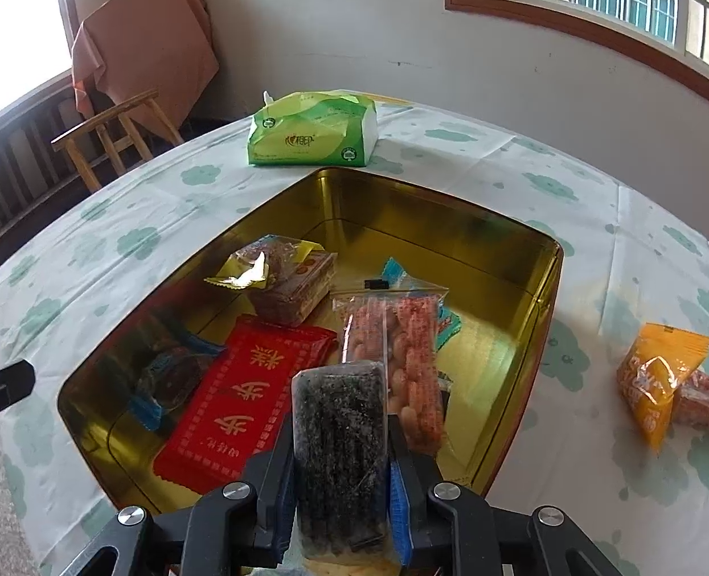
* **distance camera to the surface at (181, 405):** 6 inches
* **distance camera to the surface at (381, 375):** 4 inches
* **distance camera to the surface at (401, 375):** 5 inches
